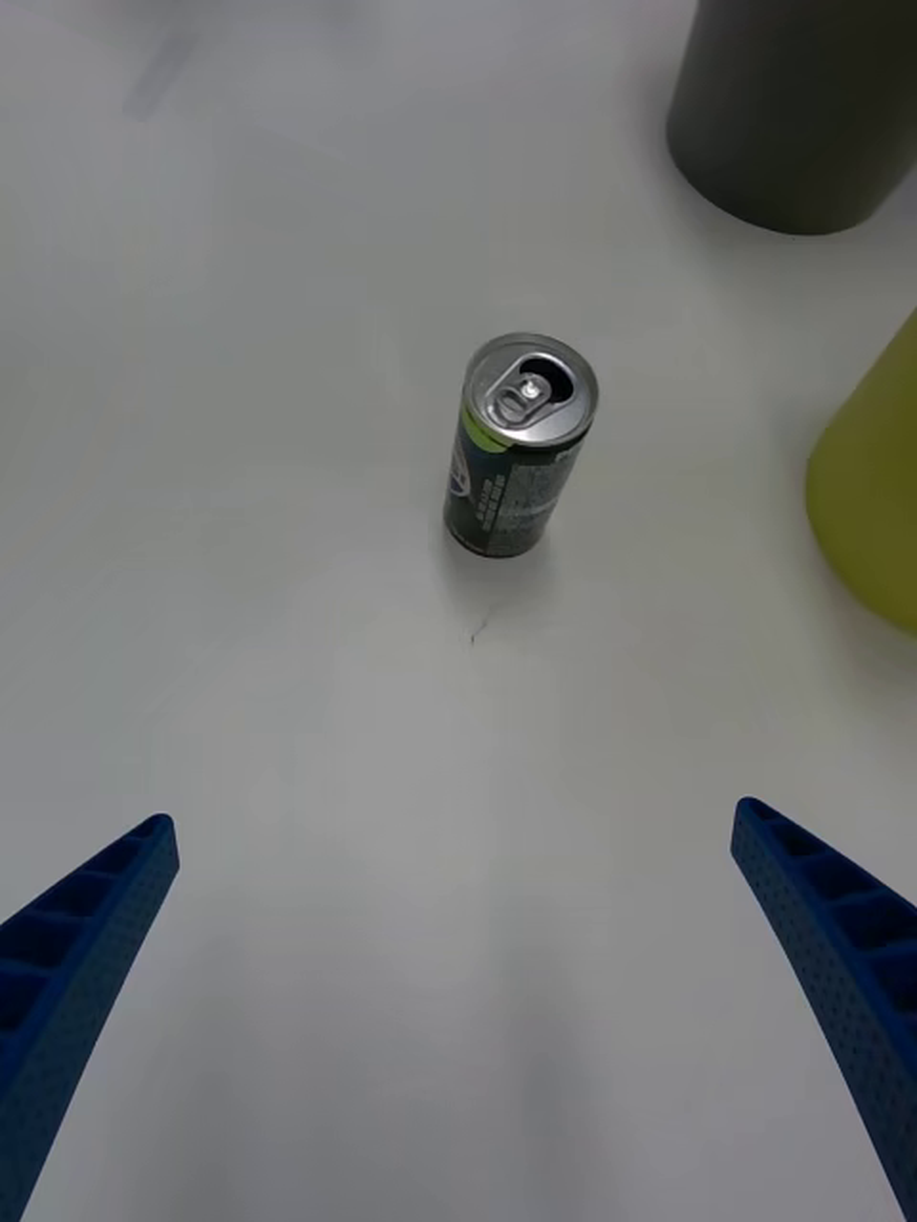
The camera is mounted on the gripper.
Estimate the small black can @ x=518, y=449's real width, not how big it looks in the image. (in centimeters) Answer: I'd put it at 4.7 centimeters.
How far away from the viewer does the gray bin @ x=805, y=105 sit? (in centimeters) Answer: It's 40.1 centimeters away.
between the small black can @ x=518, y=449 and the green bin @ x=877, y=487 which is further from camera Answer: The green bin is the farther one.
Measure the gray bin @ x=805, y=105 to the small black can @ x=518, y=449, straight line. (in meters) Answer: About 0.296 meters apart.
